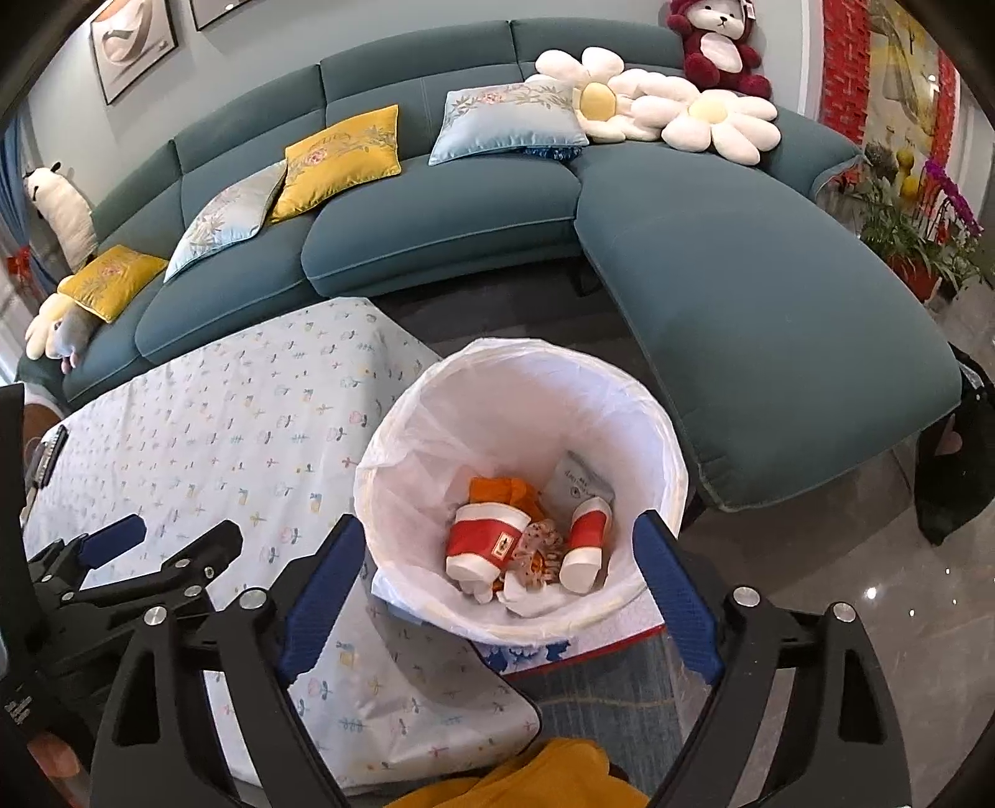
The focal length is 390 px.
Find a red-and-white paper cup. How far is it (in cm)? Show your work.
Location: (485, 531)
Opposite edges: (451, 526), (511, 557)
Size in pixels = √((511 - 451)² + (557 - 526)²) = 68 px
Real size ≈ 7.2 cm
Distance = focal length · real size / size in pixels = 390 · 7.2 / 68 = 41.3 cm
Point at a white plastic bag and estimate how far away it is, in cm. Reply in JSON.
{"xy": [502, 408], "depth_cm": 39.6}
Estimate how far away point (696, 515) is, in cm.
65.2
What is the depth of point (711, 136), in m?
0.804
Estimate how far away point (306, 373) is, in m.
0.413
